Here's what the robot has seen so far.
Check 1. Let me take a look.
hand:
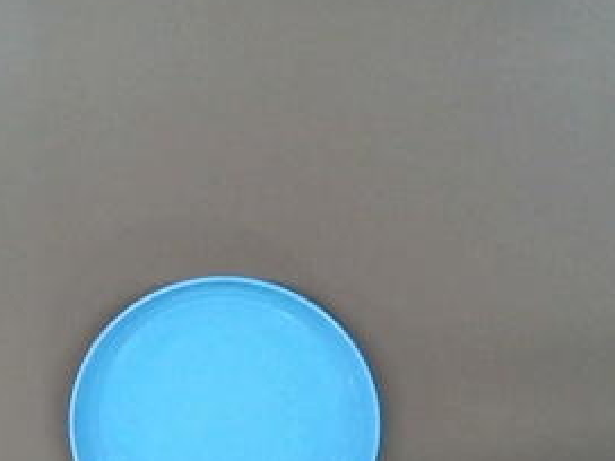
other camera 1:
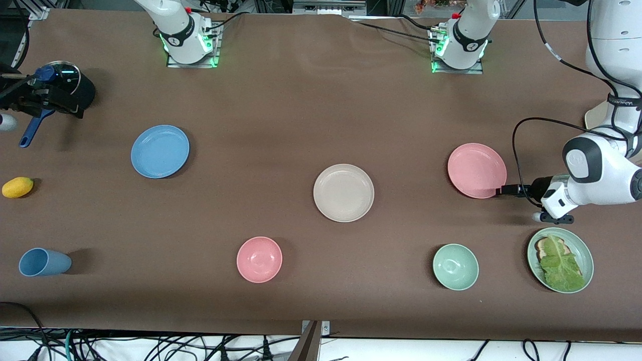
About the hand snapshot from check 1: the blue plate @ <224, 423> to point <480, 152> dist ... 0.24 meters
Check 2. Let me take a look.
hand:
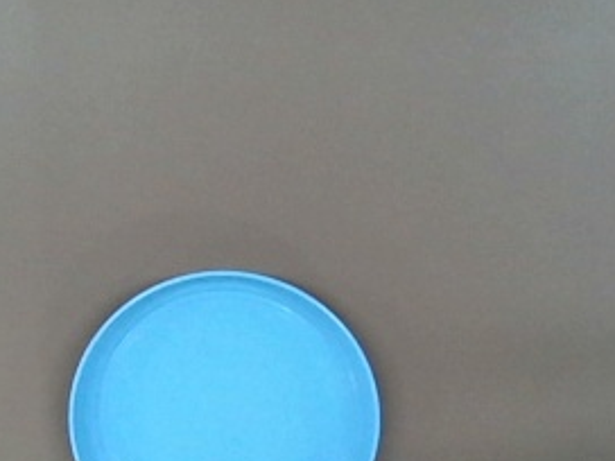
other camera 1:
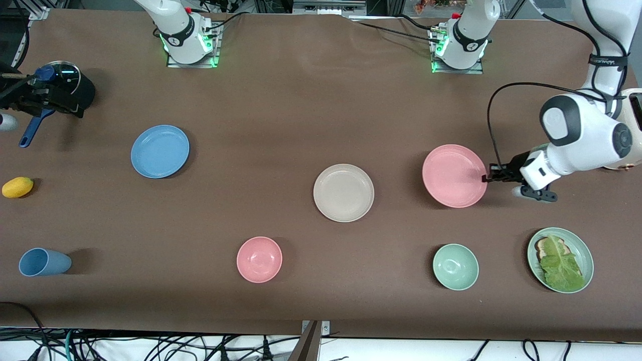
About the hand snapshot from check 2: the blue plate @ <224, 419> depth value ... 0.57 meters
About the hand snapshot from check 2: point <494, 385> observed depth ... 0.58 meters
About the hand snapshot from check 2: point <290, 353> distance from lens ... 0.57 meters
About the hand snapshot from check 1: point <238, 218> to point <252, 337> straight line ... 0.08 meters
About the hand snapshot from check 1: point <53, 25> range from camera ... 0.54 meters
